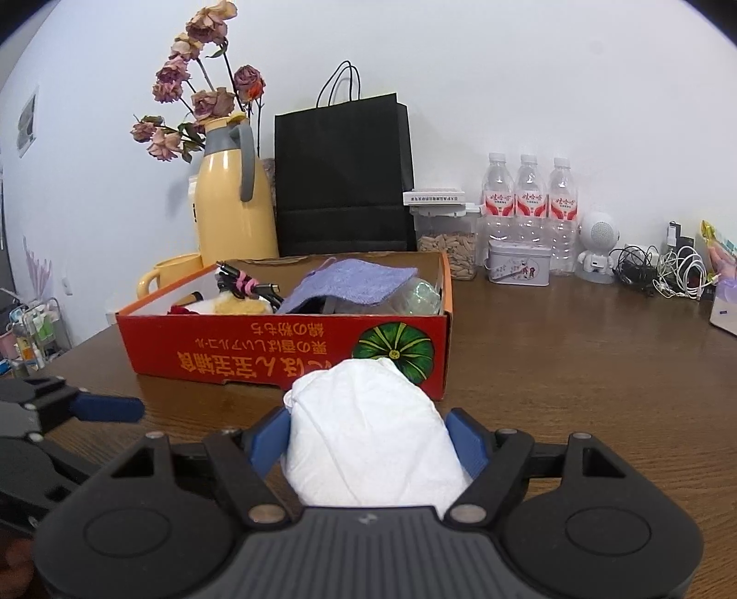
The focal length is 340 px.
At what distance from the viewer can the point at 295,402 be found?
14.9cm

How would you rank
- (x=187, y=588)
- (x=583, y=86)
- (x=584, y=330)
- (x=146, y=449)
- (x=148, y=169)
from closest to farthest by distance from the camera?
(x=187, y=588) → (x=146, y=449) → (x=584, y=330) → (x=583, y=86) → (x=148, y=169)

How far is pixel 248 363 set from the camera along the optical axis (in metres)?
0.271

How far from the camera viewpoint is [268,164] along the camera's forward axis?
60.2 centimetres

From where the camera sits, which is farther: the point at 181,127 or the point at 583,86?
the point at 181,127

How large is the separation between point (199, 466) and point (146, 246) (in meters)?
1.103

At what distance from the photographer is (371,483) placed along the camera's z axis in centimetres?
11.3

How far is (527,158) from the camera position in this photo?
20.94 inches

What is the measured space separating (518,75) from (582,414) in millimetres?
635

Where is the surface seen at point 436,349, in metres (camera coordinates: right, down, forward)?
(0.047, 0.012, 0.235)

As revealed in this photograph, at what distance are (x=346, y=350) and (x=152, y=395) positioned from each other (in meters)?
0.199

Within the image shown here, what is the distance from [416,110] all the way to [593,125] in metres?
0.363

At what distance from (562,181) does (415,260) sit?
0.362 m

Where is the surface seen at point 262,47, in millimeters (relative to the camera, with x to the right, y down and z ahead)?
(-253, -676, 571)

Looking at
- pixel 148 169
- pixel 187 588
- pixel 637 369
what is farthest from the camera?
pixel 148 169

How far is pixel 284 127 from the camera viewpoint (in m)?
0.561

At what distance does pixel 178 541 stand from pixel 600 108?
0.799 m

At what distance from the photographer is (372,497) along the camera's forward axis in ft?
0.353

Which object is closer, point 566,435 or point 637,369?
point 566,435

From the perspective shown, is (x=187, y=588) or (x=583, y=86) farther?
(x=583, y=86)

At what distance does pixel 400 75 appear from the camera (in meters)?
0.546

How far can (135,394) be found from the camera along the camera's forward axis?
278 millimetres

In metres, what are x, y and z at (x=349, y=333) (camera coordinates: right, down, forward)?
(-0.014, 0.001, 0.240)
